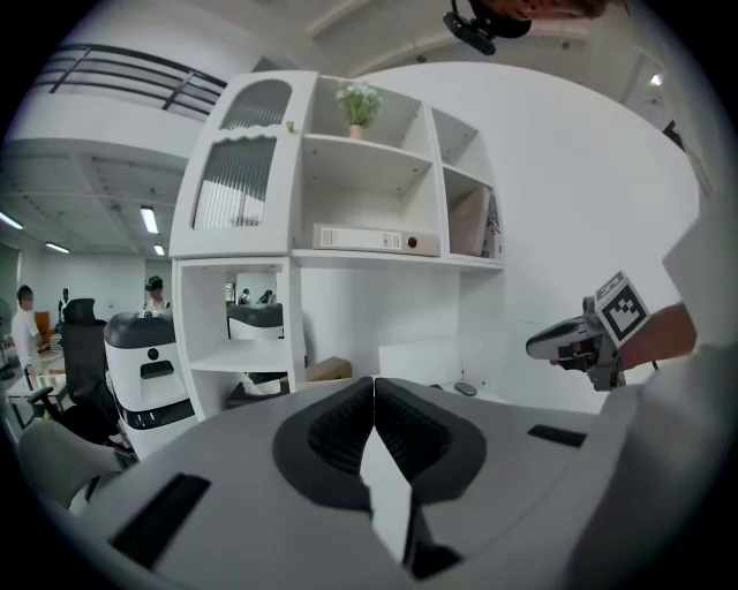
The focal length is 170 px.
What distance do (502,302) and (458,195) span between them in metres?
0.452

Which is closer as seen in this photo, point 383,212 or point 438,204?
point 438,204

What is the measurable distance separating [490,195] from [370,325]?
936 mm

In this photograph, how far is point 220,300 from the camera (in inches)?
17.67

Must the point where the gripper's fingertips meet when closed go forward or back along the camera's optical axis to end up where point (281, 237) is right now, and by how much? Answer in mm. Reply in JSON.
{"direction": "forward", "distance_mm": 218}

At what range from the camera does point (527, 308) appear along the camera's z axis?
64.6cm

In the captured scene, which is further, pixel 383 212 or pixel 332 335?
pixel 332 335

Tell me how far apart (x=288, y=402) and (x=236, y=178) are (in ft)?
1.548

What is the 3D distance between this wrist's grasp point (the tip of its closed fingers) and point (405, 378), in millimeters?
640

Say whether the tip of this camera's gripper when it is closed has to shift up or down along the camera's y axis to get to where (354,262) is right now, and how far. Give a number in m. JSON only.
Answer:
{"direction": "up", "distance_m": 0.133}

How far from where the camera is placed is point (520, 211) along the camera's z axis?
635mm

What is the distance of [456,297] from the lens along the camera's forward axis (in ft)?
2.627

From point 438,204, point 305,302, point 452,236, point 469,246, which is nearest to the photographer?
point 438,204

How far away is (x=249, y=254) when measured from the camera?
317 millimetres

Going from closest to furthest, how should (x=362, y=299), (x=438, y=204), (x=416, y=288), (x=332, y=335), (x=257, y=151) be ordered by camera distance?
(x=257, y=151) → (x=438, y=204) → (x=416, y=288) → (x=362, y=299) → (x=332, y=335)

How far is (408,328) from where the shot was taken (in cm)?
97.2

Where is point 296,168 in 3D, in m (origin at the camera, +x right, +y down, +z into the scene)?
(-0.175, -0.296, 0.345)

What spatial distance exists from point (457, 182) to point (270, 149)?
1.938ft

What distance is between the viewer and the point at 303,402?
7.3cm

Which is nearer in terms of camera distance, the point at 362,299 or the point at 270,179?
the point at 270,179

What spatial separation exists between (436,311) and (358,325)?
0.536 m

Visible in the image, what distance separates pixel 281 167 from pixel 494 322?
826mm

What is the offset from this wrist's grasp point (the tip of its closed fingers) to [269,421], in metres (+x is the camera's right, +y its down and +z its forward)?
(-0.050, 0.000, -0.053)

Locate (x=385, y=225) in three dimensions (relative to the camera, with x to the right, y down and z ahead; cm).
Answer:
(5.9, -26.5, 65.3)

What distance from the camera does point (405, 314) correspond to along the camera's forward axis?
982mm

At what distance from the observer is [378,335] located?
1.084 meters

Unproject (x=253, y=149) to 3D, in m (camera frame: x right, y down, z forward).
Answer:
(-0.282, -0.347, 0.300)
